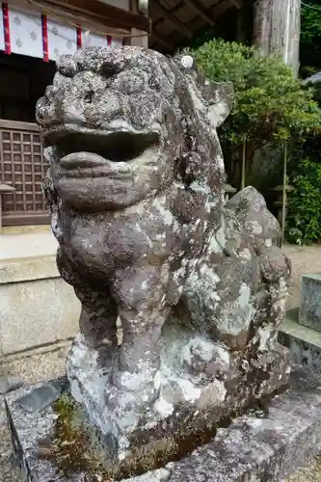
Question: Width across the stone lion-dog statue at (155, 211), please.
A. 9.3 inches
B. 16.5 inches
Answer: B

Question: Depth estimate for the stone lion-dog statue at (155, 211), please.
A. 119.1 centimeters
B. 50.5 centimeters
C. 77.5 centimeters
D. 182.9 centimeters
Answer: A

